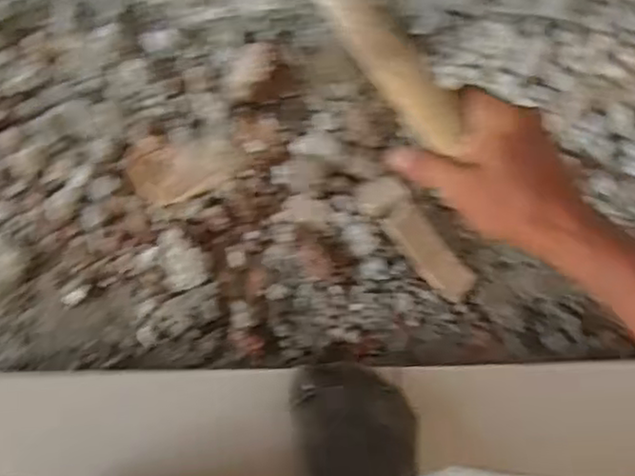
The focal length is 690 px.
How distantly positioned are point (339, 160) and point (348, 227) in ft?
0.20

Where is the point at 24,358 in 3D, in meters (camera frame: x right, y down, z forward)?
(-0.234, 0.096, 0.540)

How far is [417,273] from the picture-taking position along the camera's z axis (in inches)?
24.55

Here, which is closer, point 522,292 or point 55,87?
point 55,87

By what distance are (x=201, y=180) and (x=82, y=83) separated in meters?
0.13

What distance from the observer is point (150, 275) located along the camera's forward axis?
0.57m

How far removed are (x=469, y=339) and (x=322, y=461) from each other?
0.576ft

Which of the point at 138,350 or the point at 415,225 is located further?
the point at 415,225

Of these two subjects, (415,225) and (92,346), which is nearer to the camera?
(92,346)

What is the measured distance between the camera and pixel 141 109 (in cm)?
57.6

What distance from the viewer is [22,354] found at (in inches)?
21.24

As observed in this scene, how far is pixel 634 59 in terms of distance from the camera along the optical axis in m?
0.67

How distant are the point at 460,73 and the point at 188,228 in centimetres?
29.4

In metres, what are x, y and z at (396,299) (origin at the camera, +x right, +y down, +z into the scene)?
(0.070, 0.055, 0.622)

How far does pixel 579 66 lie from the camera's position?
66.2 centimetres

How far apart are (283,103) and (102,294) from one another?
227 mm

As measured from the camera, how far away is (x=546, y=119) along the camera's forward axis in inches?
26.14

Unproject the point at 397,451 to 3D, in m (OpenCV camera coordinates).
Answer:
(0.065, 0.175, 0.571)

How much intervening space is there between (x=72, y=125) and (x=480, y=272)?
1.266ft

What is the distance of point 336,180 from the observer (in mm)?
614

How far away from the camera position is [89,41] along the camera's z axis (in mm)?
569
